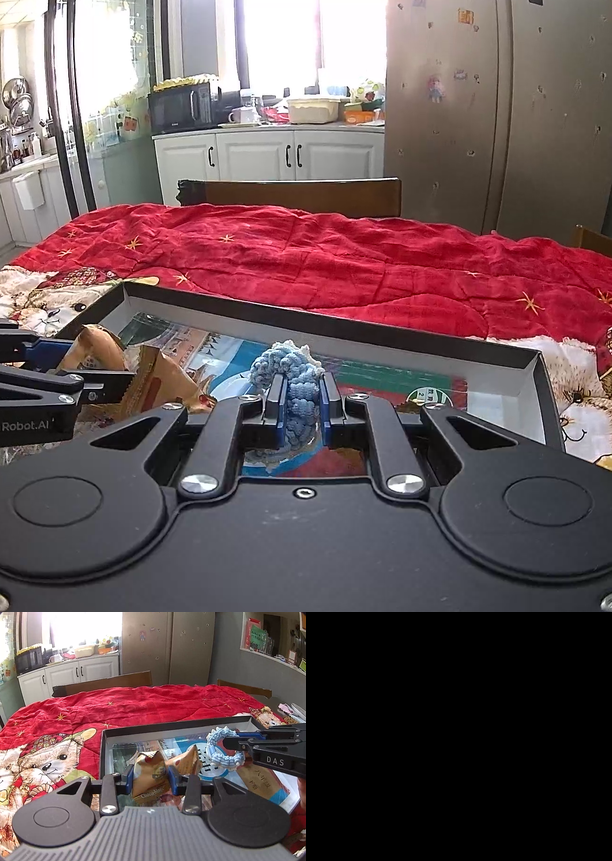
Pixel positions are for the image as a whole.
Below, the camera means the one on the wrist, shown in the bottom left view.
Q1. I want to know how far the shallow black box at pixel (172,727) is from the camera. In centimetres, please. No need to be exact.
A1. Around 24 centimetres.

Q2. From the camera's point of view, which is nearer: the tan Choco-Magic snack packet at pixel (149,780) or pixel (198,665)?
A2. The tan Choco-Magic snack packet at pixel (149,780) is closer.

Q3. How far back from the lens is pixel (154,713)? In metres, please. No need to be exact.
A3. Pixel (154,713) sits about 0.33 metres away.

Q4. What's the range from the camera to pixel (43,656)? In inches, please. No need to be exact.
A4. Its depth is about 45 inches.

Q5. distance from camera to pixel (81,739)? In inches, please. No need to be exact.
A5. Approximately 10 inches.

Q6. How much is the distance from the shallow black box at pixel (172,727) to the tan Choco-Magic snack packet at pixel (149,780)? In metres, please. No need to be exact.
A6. Just about 0.13 metres.

